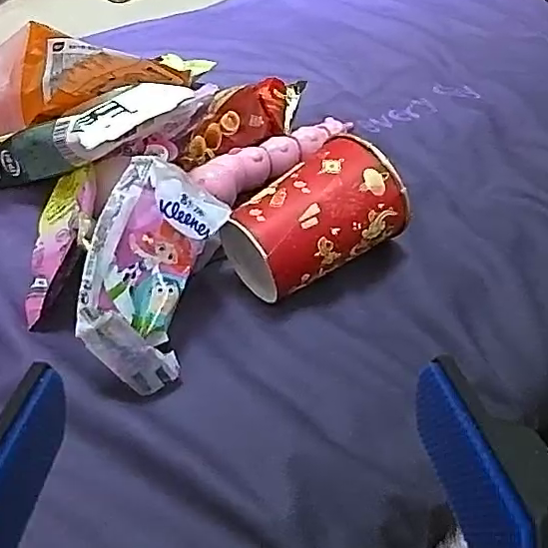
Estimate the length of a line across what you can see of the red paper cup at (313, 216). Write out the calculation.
True size ≈ 5.4 cm
Endpoints: (287, 173), (342, 264)
Size in pixels = √((342 − 287)² + (264 − 173)²) = 106 px
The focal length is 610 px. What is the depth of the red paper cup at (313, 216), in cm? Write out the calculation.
Depth = focal length × true size ÷ size in pixels = 610 × 5.4 ÷ 106 = 31.1 cm
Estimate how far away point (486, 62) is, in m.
0.59
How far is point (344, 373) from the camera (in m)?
0.28
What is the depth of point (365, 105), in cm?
51.4
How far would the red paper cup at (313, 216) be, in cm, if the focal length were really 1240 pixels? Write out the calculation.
Depth = focal length × true size ÷ size in pixels = 1240 × 5.4 ÷ 106 = 63.2 cm
